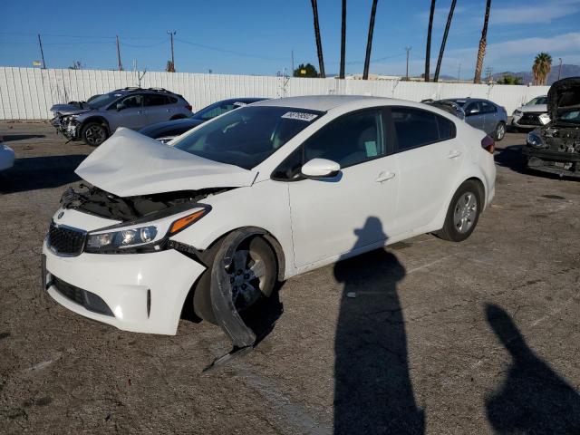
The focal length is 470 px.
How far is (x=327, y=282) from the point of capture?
4.29 metres

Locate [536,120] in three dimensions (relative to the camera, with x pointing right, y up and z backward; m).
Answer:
(10.27, 4.05, -19.47)

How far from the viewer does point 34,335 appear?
331 cm

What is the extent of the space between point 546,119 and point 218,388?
9.64m

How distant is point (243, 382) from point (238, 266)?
843 millimetres

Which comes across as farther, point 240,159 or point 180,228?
point 240,159

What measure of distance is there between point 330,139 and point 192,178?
1.34m

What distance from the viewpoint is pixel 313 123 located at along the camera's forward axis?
12.8ft

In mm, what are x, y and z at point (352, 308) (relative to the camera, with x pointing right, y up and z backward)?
(511, -739, -3799)

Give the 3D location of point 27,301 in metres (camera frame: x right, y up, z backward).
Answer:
(-2.14, -0.68, -3.81)

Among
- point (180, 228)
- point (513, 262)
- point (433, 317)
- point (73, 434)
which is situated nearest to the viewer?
point (73, 434)

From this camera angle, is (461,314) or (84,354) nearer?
(84,354)

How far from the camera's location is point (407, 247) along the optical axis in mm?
5297

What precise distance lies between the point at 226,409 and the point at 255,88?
2501 centimetres

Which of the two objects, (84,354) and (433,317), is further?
(433,317)

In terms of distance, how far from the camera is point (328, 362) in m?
3.05

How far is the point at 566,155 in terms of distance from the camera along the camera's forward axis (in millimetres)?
9195

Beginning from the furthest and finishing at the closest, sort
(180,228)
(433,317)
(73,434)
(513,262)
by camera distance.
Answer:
(513,262)
(433,317)
(180,228)
(73,434)

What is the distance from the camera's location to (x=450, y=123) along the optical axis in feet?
16.9

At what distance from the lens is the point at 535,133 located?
986cm

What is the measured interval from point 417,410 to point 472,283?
80.7 inches

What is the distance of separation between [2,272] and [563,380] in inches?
182

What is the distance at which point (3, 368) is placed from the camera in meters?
2.93
